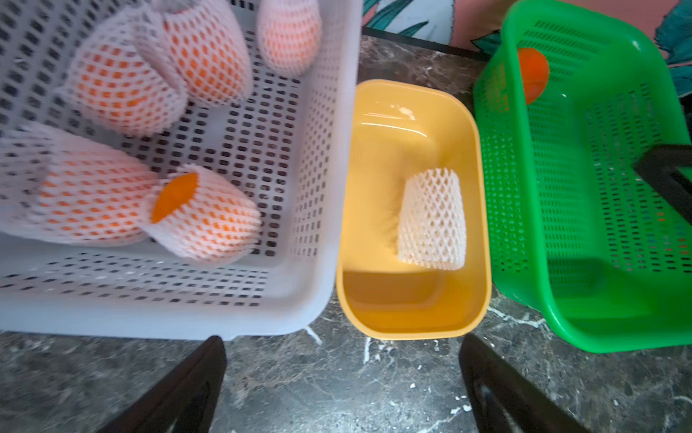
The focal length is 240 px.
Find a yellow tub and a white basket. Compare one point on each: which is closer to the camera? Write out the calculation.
Yellow tub: at (374, 97), depth: about 27.6 cm
White basket: at (329, 188), depth: about 18.8 cm
Depths: 18.8 < 27.6
Answer: white basket
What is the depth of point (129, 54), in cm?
18.5
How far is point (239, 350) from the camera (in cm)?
24.7
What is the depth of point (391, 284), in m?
0.29
